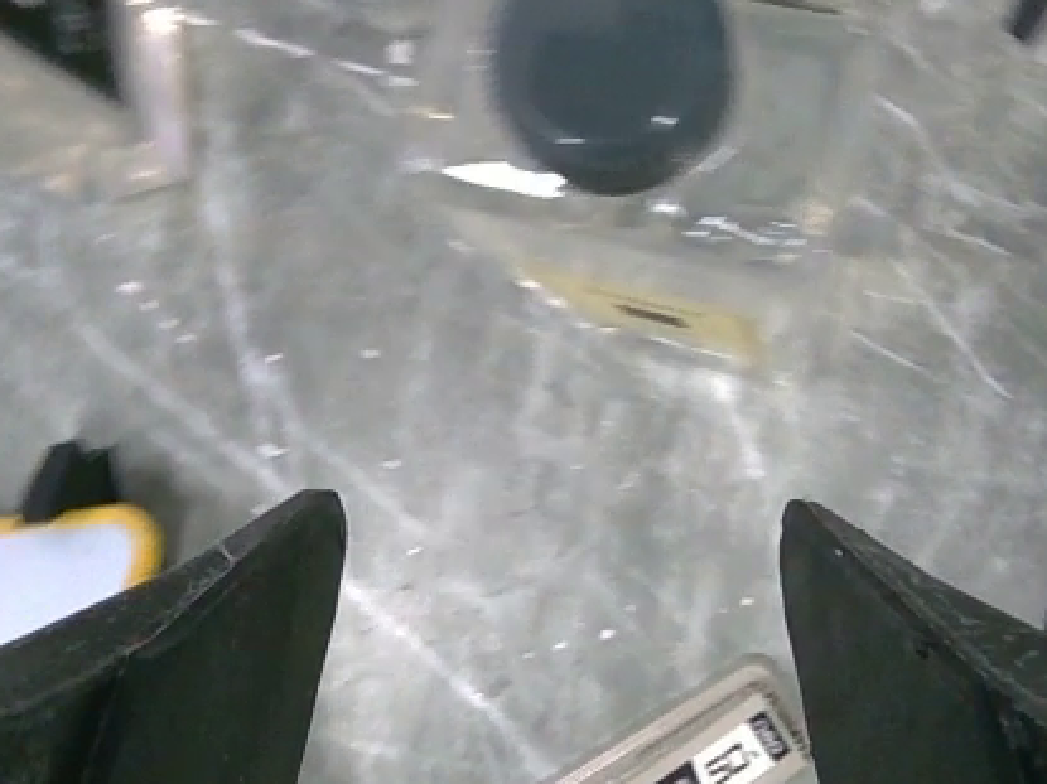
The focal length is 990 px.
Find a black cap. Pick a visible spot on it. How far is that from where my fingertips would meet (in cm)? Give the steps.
Where the fingertips would meet: at (576, 519), depth ≈ 14.9 cm
Black cap: at (611, 71), depth ≈ 13.7 cm
Ahead = object depth − fingertip depth = 13.7 − 14.9 = -1.2 cm
Right of the fingertips ≈ 0.5 cm
Down from the fingertips ≈ -6.4 cm
Straight-line distance = √(ahead² + right² + down²) = √((-1.2)² + 0.5² + (-6.4)²) = 6.5 cm
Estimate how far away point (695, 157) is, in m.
0.141
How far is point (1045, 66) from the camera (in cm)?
29.7
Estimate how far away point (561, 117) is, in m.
0.137
